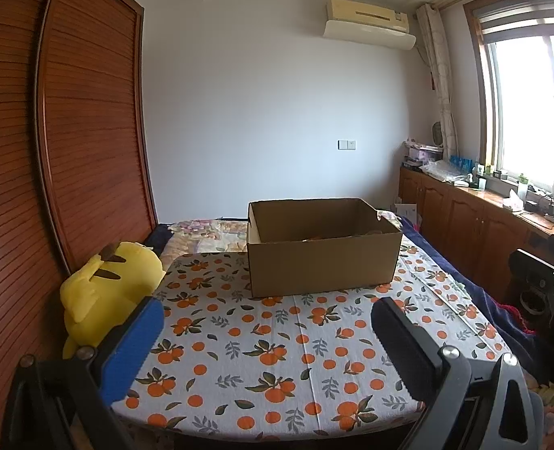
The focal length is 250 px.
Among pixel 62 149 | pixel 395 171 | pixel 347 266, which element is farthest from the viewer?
pixel 395 171

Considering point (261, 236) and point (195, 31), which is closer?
point (261, 236)

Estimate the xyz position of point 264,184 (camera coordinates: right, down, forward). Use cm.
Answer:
(-11.4, -36.3, 223.5)

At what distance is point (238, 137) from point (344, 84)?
107.5 centimetres

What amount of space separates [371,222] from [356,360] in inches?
13.91

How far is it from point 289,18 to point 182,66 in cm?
106.1

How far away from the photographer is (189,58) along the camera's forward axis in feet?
5.719

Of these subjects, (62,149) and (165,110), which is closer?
(62,149)

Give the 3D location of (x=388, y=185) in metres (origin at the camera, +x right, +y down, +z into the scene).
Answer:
(1.117, -0.398, 2.295)

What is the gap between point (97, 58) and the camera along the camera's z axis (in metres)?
0.615

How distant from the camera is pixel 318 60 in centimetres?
183.0

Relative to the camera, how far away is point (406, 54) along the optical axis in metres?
1.792

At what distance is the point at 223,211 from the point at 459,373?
2328 millimetres

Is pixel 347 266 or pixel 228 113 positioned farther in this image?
pixel 228 113

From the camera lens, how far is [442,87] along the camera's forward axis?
1573mm

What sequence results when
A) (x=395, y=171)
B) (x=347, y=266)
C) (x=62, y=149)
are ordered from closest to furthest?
(x=347, y=266) < (x=62, y=149) < (x=395, y=171)

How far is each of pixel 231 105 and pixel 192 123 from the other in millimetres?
379

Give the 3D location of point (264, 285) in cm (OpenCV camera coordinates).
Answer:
(-2.3, 11.4, 45.9)

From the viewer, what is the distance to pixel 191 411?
0.780ft

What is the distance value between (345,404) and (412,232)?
1287 mm

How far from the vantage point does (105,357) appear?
0.196 ft

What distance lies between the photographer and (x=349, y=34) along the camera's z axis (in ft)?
5.382

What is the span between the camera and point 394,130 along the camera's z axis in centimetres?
209.1
